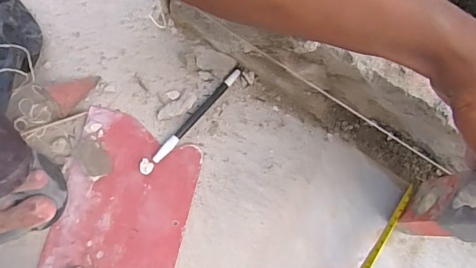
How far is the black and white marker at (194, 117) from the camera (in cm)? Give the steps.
Opposite edges: (240, 69), (152, 162)
Physical size parallel to the image plane ≈ 15.2 cm
Size in the image = √((240 − 152)² + (162 − 69)²) = 128 px
Focal length ≈ 430 px
Distance from the camera = focal length × physical size / size in the image = 430 × 15.2 / 128 = 51.1 cm
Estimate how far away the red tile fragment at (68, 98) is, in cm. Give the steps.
Opposite edges: (56, 103), (99, 76)
Physical size parallel to the image plane ≈ 6.0 cm
Size in the image = √((99 − 56)² + (103 − 76)²) = 51 px
Distance from the camera = focal length × physical size / size in the image = 430 × 6.0 / 51 = 50.6 cm
